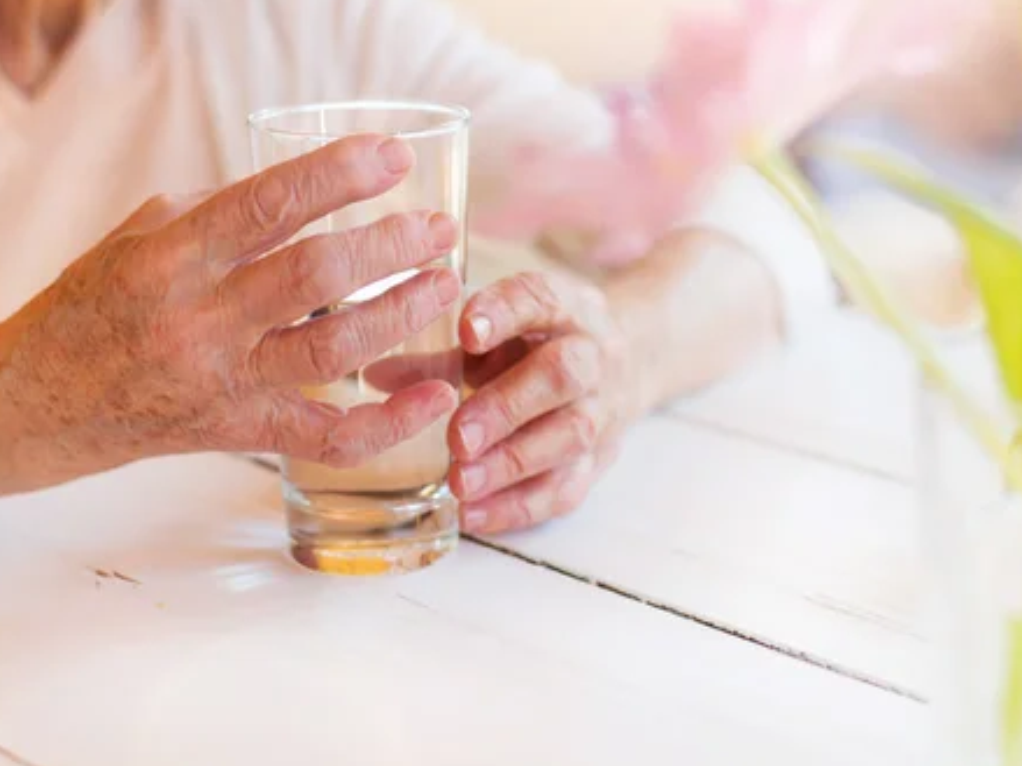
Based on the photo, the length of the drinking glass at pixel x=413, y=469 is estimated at 14.0 centimetres.
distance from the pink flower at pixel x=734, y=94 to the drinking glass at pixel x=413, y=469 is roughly 23.7 centimetres
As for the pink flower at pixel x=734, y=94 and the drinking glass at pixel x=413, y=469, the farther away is the drinking glass.
